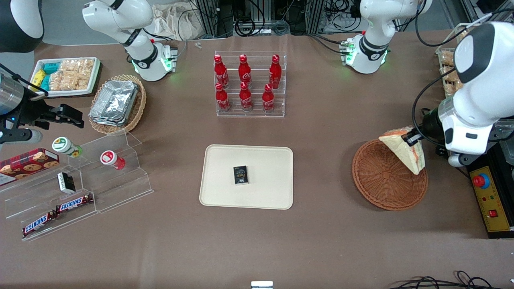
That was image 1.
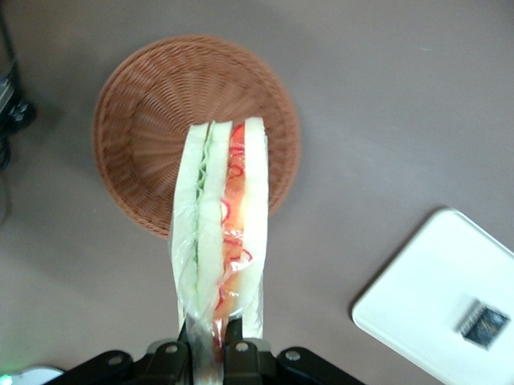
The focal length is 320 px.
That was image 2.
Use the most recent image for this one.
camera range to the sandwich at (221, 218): 14.9 cm
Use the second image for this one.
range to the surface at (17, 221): 53.7 cm
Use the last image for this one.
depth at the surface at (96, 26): 46.9 cm
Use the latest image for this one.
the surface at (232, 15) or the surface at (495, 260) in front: The surface at (232, 15)
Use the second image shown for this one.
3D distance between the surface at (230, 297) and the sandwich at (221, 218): 3.6 cm
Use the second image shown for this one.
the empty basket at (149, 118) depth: 48.5 cm
